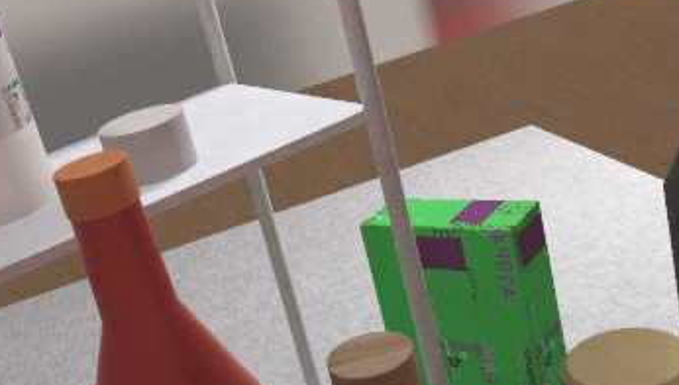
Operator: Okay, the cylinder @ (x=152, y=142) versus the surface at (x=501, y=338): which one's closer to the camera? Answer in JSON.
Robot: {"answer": "cylinder @ (x=152, y=142)"}
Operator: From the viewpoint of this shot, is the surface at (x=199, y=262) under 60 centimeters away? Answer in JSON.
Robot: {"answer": false}
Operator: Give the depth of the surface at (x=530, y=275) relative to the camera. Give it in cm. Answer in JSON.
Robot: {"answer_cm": 59.3}
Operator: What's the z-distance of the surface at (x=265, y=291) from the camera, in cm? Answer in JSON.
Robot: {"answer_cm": 98.3}
